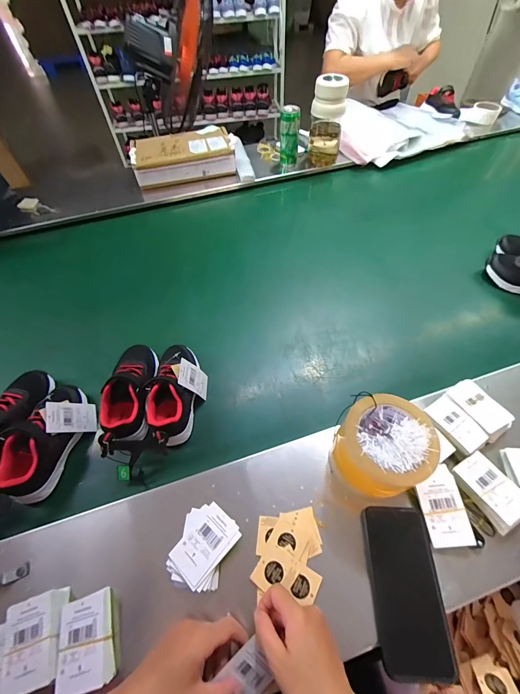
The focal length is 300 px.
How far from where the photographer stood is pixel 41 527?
0.419 meters

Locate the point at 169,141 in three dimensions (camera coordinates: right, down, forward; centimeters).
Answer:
(-26.8, -60.9, 88.6)

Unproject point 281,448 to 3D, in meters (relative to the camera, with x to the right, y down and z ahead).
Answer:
(0.033, 0.156, 0.461)

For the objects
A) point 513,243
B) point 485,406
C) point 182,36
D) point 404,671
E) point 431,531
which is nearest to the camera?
point 404,671

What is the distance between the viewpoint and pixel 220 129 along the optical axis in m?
0.913

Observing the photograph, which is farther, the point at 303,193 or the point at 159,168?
the point at 303,193

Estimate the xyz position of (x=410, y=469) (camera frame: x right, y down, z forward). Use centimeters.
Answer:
(16.4, 13.3, 32.5)

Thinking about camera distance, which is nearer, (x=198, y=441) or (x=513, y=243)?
(x=198, y=441)

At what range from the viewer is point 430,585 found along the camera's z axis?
34.9 cm

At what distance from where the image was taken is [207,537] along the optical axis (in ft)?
1.242

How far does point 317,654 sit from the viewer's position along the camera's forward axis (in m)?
0.285

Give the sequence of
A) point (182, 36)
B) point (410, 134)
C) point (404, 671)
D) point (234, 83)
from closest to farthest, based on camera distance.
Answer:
point (404, 671) < point (410, 134) < point (182, 36) < point (234, 83)

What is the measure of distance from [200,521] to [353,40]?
1.504 m

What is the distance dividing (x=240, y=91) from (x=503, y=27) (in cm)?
132.9

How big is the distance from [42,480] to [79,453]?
0.063 metres

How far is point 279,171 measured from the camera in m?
0.948

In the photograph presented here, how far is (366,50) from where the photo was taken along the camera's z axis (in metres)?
1.066

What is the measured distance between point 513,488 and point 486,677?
24.8 centimetres

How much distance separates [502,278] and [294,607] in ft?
2.372

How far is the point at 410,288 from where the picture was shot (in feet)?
2.270

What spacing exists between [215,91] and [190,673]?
94.17 inches

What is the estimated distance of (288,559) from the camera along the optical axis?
373mm
